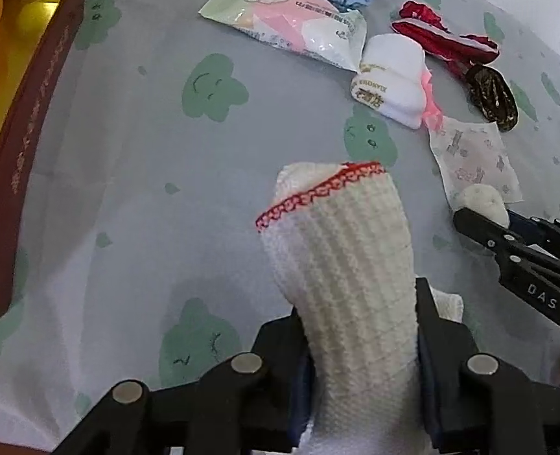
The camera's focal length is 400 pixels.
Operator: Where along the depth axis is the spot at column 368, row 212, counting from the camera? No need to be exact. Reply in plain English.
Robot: From the lens, the spot at column 368, row 212 is about 8 cm away.
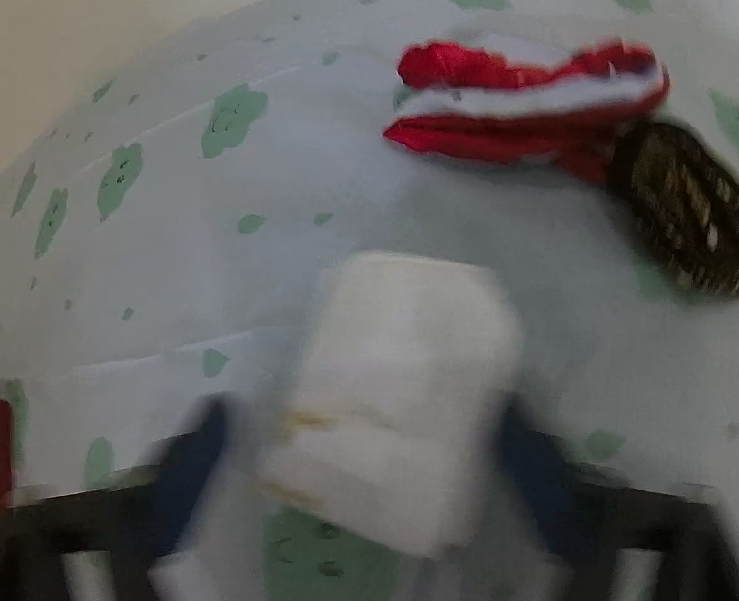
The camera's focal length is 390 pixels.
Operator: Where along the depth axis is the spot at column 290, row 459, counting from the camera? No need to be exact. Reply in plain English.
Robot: From the lens, the spot at column 290, row 459 is about 11 cm away.
